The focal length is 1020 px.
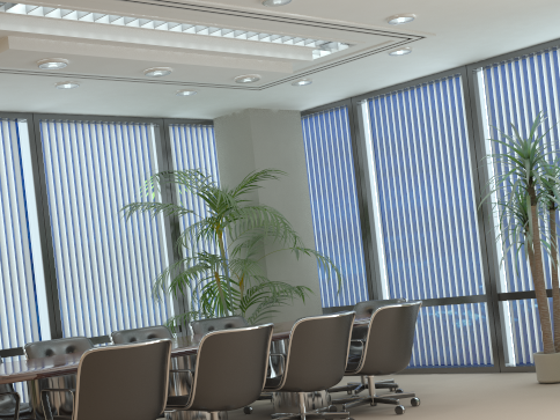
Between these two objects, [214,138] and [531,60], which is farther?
[214,138]

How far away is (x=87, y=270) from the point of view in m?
10.4

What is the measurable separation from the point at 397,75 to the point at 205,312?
3.08m

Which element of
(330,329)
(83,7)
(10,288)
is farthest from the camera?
(10,288)

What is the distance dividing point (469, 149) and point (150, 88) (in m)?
3.21

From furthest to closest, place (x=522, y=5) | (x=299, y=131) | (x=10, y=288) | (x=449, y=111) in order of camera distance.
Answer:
(x=299, y=131) → (x=449, y=111) → (x=10, y=288) → (x=522, y=5)

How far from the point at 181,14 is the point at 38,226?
3.55 metres

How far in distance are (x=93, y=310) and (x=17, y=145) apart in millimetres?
1814

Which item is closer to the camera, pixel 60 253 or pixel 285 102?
pixel 60 253

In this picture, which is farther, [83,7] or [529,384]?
[529,384]

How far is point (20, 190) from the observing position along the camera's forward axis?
9.95 metres

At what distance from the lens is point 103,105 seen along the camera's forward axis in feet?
33.2

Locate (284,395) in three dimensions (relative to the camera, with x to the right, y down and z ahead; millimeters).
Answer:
(33, 1548, 8445)

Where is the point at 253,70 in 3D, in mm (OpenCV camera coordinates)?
(-214, -1130, 8382)

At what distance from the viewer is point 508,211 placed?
9.11 meters

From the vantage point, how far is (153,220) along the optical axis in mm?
11023

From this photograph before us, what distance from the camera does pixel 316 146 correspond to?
1181cm

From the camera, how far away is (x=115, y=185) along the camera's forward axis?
10.8 meters

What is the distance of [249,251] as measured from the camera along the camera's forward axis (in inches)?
405

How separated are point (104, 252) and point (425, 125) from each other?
3571 millimetres

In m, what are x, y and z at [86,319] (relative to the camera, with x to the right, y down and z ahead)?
(-1.97, 1.12, 10.26)

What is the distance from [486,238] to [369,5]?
337 centimetres

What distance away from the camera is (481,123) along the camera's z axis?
33.2 ft
